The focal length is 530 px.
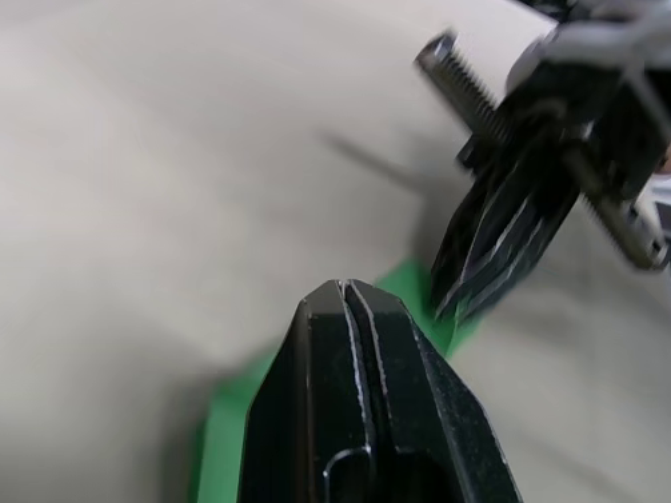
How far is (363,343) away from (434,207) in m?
0.175

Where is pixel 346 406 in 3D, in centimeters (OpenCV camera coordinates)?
(0.1, 1.9, 6.3)

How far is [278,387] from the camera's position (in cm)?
6.8

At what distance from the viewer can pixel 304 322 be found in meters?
0.075

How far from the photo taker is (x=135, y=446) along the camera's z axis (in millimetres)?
123

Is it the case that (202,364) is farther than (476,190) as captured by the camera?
No

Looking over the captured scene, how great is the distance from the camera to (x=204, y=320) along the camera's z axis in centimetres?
15.6

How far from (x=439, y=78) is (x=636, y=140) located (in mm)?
74

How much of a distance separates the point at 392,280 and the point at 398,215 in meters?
0.041

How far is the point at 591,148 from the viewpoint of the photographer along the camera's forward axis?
18.8 centimetres

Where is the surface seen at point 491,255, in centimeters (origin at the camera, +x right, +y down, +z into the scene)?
(5.5, 0.2, 18.9)

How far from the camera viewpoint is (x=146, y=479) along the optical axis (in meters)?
0.119

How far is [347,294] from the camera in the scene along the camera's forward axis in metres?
0.085

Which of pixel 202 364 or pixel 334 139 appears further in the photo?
pixel 334 139

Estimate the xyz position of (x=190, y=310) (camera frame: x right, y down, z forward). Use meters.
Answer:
(-0.044, 0.018, 0.157)

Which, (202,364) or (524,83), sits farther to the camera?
(524,83)

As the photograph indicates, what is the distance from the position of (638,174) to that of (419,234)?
8.2 cm

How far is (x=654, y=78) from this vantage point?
17.2cm

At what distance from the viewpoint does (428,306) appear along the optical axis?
0.191 meters

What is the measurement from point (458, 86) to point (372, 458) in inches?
7.21
